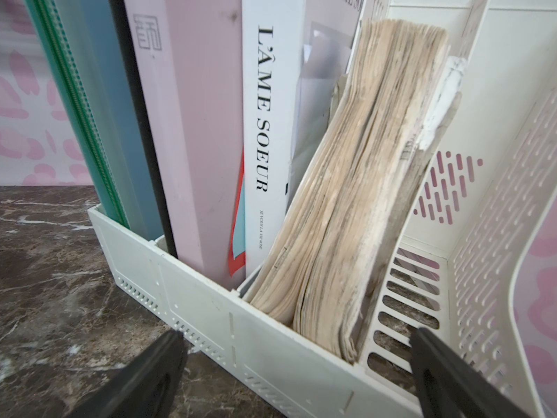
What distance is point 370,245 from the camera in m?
0.126

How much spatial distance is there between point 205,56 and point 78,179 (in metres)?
0.471

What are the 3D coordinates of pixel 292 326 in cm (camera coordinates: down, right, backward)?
(6.3, 0.9, -13.5)

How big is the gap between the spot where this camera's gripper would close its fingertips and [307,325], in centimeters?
3.7

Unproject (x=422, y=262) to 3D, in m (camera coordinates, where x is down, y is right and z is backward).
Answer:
(0.068, 0.197, -0.308)

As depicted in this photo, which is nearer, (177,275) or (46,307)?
(177,275)

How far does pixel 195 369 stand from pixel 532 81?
1.263 ft

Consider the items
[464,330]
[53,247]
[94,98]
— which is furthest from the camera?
[53,247]

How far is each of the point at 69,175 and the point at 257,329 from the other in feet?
1.665

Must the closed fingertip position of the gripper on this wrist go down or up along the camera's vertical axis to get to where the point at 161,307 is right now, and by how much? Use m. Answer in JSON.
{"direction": "down", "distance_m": 0.032}

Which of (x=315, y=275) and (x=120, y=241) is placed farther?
(x=120, y=241)

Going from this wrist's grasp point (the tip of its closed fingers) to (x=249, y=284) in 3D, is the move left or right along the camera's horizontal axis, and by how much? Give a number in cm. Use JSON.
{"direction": "left", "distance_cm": 2.5}

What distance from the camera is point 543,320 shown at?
230 millimetres

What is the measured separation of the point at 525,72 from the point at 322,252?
26.2cm

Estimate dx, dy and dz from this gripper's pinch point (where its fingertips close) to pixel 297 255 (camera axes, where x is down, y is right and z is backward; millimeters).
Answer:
(-26, 5, -41)

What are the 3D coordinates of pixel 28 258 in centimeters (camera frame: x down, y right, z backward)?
(5.3, -28.5, -28.8)

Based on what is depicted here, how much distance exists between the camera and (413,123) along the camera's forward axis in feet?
0.412

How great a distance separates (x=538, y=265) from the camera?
22.6 cm

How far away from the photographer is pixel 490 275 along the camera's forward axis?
0.187 metres

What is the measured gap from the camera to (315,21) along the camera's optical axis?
0.133m

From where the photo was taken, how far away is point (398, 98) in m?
0.129

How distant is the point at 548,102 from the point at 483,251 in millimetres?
133

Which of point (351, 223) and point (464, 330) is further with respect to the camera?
point (464, 330)

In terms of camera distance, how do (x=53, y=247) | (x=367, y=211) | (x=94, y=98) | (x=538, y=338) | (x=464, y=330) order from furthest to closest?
(x=53, y=247)
(x=538, y=338)
(x=464, y=330)
(x=94, y=98)
(x=367, y=211)

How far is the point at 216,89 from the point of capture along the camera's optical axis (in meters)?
0.142

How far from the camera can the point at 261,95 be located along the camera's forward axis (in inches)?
5.98

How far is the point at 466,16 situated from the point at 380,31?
15.8cm
